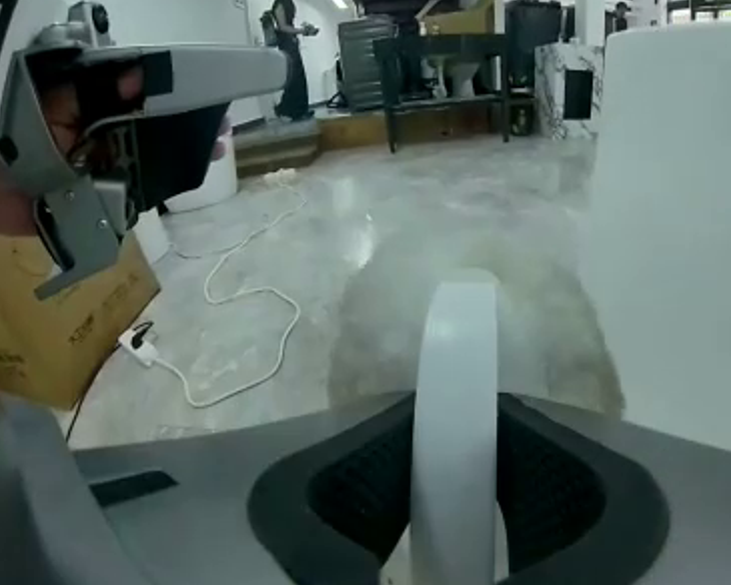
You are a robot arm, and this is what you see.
- measured depth of the spot at pixel (323,325): 0.83 metres.
- the spot at pixel (623,71) z-depth: 0.19 metres.
- the spot at pixel (281,161) camera distance: 2.48 metres.
